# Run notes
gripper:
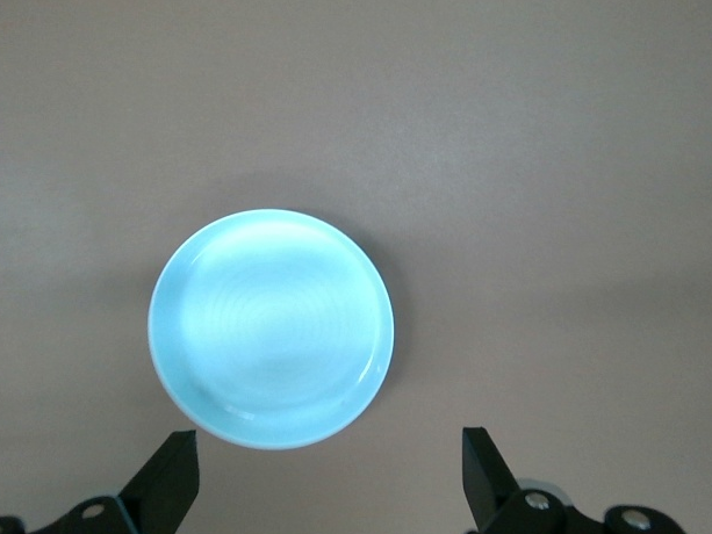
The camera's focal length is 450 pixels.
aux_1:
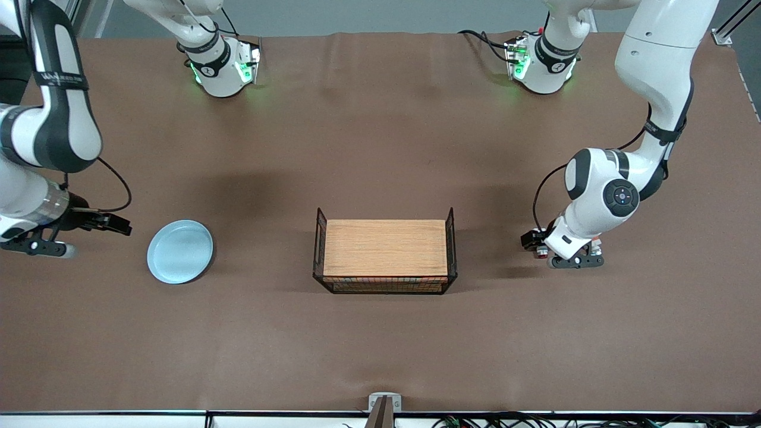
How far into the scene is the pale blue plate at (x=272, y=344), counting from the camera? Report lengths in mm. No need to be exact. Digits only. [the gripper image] 358
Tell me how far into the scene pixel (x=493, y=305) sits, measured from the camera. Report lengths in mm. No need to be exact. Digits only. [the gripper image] 353
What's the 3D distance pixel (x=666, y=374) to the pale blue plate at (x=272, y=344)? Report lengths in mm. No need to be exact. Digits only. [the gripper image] 320
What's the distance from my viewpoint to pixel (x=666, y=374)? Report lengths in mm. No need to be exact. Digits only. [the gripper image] 359
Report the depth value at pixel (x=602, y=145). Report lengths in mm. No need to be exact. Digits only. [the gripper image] 338
